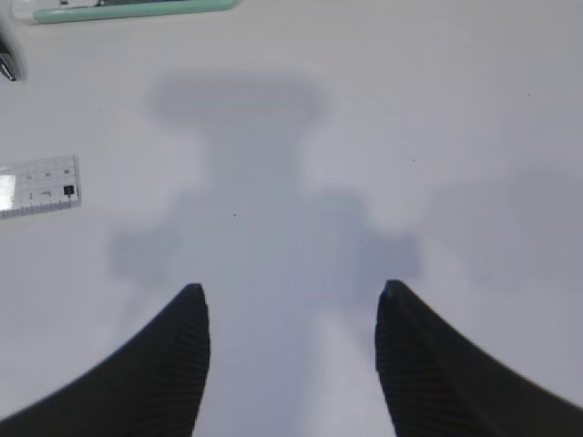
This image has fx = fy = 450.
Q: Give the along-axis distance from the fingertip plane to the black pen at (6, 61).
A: 17.3 cm
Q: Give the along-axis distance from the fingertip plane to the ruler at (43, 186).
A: 13.5 cm
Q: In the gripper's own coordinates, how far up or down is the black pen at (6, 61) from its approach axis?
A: Up 4.0 cm
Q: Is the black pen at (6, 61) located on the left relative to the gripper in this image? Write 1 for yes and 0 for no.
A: 1
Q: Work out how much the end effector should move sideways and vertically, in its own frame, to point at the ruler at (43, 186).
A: Left 13.4 cm, down 2.2 cm
